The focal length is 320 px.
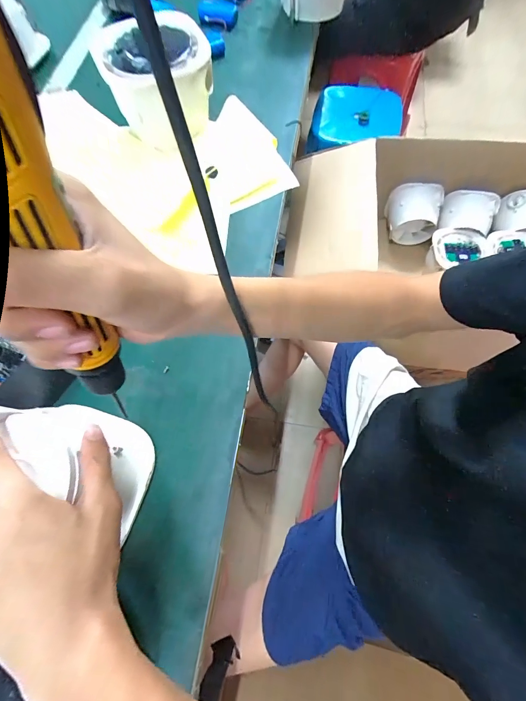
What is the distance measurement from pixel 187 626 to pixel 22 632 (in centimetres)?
15.7

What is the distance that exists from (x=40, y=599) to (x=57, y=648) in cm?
2.6

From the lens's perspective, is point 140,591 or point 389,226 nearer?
point 140,591

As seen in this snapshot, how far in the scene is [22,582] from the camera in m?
0.180

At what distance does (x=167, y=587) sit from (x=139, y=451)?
0.127 m

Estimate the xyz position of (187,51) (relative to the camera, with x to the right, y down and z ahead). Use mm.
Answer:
(-91, -364, 396)

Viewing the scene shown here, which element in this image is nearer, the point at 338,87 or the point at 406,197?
the point at 406,197

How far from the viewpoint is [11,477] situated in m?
0.209

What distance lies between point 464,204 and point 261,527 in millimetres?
1040

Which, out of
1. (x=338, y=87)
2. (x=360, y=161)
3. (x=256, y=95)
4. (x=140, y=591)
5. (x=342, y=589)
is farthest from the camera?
(x=338, y=87)

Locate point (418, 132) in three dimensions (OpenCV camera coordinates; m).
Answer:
(0.754, -1.053, 1.548)

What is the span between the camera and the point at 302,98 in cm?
55.7

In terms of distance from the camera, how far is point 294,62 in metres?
0.521

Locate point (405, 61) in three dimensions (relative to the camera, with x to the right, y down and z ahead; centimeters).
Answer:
(51.4, -103.2, 115.0)

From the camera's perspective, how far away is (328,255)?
3.546 feet

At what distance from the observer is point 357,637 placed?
1.449 ft

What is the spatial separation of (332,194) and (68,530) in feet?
3.113

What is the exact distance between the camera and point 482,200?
33.14 inches

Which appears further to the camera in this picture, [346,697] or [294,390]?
[294,390]

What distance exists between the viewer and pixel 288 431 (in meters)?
1.025

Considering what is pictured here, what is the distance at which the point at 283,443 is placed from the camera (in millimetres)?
1015

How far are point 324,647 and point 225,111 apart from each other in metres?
0.788

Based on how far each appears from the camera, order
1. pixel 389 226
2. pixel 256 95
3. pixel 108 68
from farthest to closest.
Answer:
pixel 389 226 > pixel 256 95 > pixel 108 68
